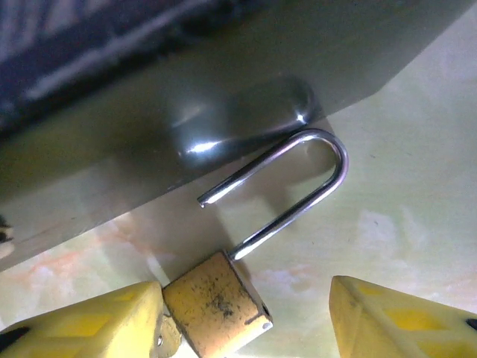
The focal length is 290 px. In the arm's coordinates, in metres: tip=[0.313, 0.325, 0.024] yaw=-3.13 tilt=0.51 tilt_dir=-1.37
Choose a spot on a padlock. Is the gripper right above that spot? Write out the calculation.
Padlock: pixel (219, 312)
Going straight down, the gripper lands at: (246, 293)
Offset right in the picture: about -0.008 m
Offset up in the picture: about -0.005 m
Picture right, in the arm's axes = (cos(yaw), sin(yaw)) = (cos(-3.13), sin(-3.13)) = (-1.000, -0.012)
Picture up, in the arm's axes = (-sin(yaw), cos(yaw)) = (0.012, -1.000)
Move = offset right * picture right + offset up * picture up = -0.008 * (-1.000, -0.012) + (-0.005) * (0.012, -1.000) = (0.008, 0.005) m
Target = tip + move = (0.313, 0.325) + (0.008, 0.005) = (0.321, 0.330) m
Distance to move = sqrt(0.008^2 + 0.005^2) = 0.009 m
Lined up (within 0.02 m)? 0.009 < 0.02, so yes
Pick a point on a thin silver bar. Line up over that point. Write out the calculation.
Thin silver bar: pixel (242, 174)
Going straight down, the gripper lands at: (246, 293)
Offset right in the picture: about -0.001 m
Offset up in the picture: about 0.039 m
Picture right, in the arm's axes = (cos(yaw), sin(yaw)) = (cos(-3.13), sin(-3.13)) = (-1.000, -0.012)
Picture up, in the arm's axes = (-sin(yaw), cos(yaw)) = (0.012, -1.000)
Move = offset right * picture right + offset up * picture up = -0.001 * (-1.000, -0.012) + 0.039 * (0.012, -1.000) = (0.001, -0.039) m
Target = tip + move = (0.313, 0.325) + (0.001, -0.039) = (0.314, 0.286) m
Distance to move = sqrt(0.001^2 + (-0.039)^2) = 0.039 m
Lined up to begin with (within 0.02 m)? 0.039 >= 0.02, so no
